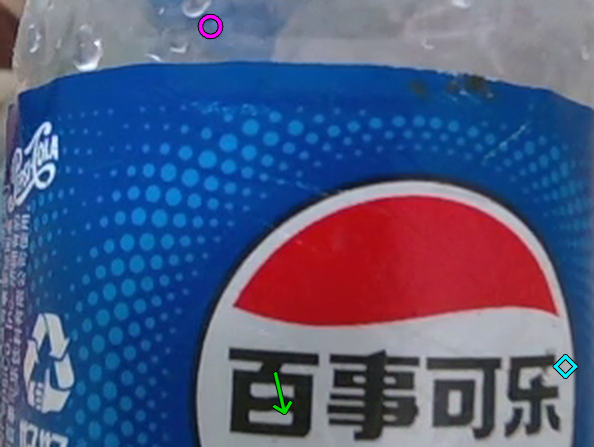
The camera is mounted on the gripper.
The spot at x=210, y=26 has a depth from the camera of 6.7 centimetres.
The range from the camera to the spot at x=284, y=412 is 5.5 centimetres.
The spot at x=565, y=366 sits 6.2 centimetres from the camera.
